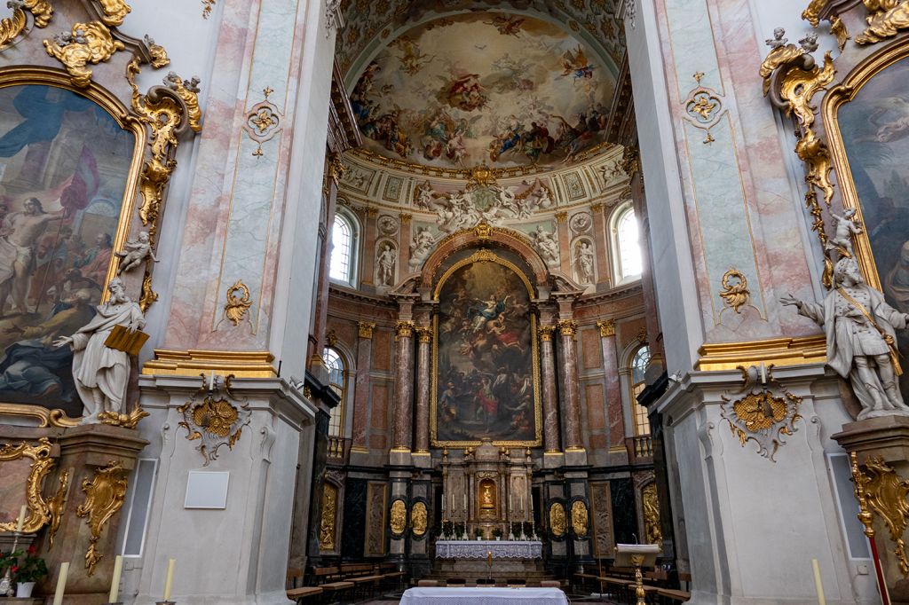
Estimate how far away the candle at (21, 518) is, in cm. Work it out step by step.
Opposite edges: (25, 504), (17, 532)
Real span ≈ 30.8 cm
Span in pixels = √((25 - 17)² + (532 - 504)²) = 29 px
Focal length ≈ 660 px
Depth = focal length · real span / span in pixels = 660 · 30.8 / 29 = 701.0 cm
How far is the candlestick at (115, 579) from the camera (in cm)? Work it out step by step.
Opposite edges: (119, 554), (112, 604)
Real span ≈ 40.1 cm
Span in pixels = √((119 - 112)² + (604 - 554)²) = 50 px
Depth = focal length · real span / span in pixels = 660 · 40.1 / 50 = 529.3 cm
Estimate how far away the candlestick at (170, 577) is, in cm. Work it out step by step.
Opposite edges: (172, 558), (166, 601)
Real span ≈ 35.1 cm
Span in pixels = √((172 - 166)² + (601 - 558)²) = 43 px
Depth = focal length · real span / span in pixels = 660 · 35.1 / 43 = 538.7 cm
